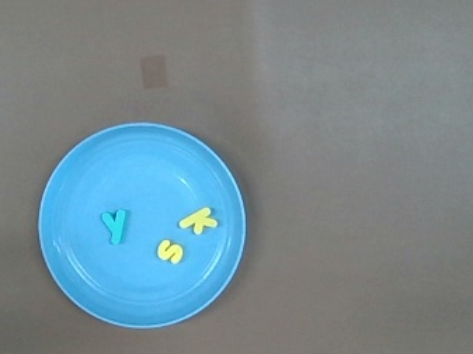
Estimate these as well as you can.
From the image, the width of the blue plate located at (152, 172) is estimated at 19.6 centimeters.
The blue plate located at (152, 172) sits 53.0 centimeters from the camera.
